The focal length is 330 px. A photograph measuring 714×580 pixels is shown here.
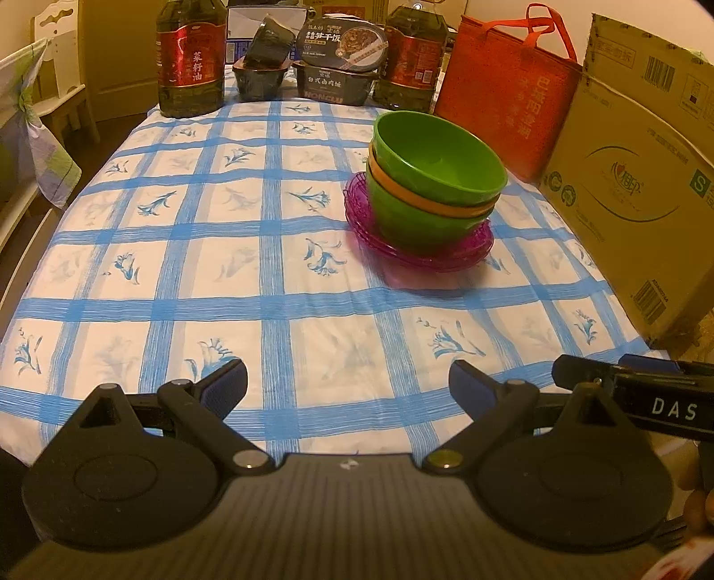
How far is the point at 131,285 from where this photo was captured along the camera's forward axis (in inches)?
12.19

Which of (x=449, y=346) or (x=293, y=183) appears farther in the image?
(x=293, y=183)

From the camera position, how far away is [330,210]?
43.3cm

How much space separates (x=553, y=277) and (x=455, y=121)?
49.4cm

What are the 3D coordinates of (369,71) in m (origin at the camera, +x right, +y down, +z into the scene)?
(0.049, -0.483, 0.652)

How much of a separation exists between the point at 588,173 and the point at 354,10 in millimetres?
1469

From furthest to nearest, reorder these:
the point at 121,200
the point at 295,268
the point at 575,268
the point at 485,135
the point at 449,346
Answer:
the point at 485,135, the point at 575,268, the point at 121,200, the point at 295,268, the point at 449,346

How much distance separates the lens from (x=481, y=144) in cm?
35.2

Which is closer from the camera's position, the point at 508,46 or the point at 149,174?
the point at 149,174

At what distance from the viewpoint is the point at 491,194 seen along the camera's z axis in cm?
28.9

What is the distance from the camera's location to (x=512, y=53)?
1.637 feet

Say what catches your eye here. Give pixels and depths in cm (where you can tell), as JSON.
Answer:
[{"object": "chair", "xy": [40, 103]}, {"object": "large cardboard box", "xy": [633, 178]}, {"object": "red bag", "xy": [509, 89], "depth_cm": 54.8}]

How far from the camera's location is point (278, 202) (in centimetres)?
42.7

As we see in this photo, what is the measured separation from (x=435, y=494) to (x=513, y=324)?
0.348 metres

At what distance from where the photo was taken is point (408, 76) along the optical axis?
0.679m

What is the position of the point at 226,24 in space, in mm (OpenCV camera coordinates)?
(-264, -558, 522)

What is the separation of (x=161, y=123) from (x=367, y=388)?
2.202 feet

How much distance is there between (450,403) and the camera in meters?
0.279
